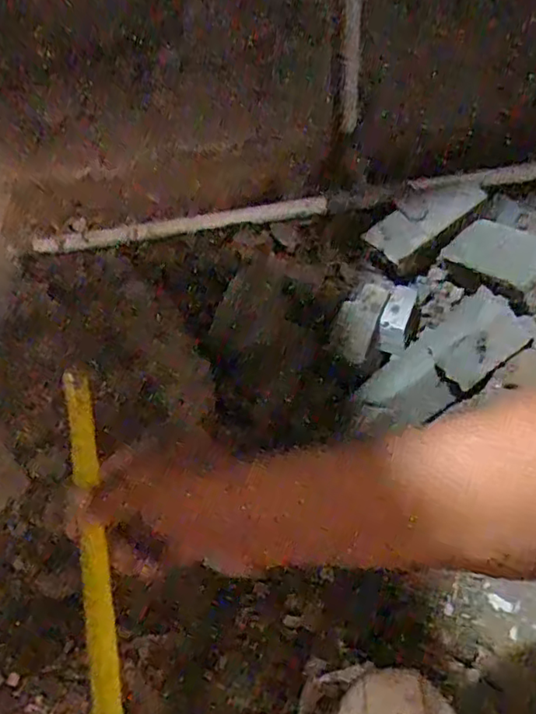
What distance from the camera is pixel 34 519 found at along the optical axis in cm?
60.6

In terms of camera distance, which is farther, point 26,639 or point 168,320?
point 168,320

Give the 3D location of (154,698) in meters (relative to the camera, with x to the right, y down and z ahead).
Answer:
(-0.100, 0.302, 0.541)

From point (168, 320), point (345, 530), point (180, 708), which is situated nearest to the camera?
point (180, 708)

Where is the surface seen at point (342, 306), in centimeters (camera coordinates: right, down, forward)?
(10.1, -6.8, 82.5)

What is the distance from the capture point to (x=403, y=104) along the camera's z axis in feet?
2.236

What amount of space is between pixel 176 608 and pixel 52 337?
31.6 cm

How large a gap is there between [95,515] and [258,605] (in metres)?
0.188

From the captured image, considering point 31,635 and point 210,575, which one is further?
point 210,575

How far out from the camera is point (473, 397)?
74.9cm

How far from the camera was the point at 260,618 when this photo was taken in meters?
0.603

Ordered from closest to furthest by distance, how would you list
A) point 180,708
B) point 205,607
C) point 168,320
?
point 180,708, point 205,607, point 168,320

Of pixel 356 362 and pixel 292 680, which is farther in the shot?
pixel 356 362

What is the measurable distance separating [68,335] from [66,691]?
1.192 feet

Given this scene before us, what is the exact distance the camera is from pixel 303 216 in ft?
3.034

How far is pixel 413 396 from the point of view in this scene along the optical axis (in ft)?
2.537

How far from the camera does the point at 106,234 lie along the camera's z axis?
0.905m

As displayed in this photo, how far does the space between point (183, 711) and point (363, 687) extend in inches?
8.09

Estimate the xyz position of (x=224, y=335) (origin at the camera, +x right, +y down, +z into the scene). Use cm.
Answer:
(-5.5, -2.7, 77.6)

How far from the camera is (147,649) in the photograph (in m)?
0.559

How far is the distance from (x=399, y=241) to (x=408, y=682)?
619 millimetres

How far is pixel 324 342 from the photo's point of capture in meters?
0.803

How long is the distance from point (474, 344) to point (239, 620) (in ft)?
1.320
